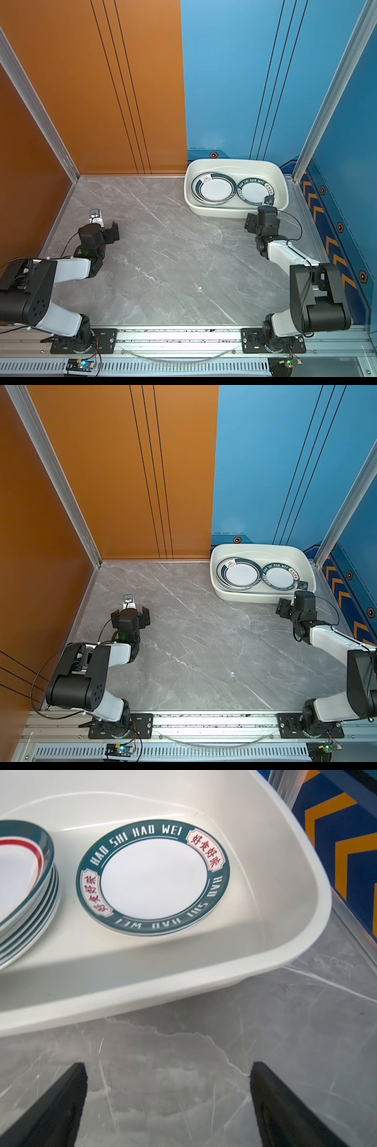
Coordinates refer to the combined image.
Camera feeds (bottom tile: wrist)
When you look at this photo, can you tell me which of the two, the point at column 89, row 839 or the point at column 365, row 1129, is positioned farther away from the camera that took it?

The point at column 89, row 839.

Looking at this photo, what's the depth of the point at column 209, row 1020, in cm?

20.4 cm.

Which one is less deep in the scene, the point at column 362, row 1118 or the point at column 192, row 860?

The point at column 362, row 1118.

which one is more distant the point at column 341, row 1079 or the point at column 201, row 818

The point at column 201, row 818.

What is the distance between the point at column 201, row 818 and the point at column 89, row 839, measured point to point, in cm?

17.1 cm.

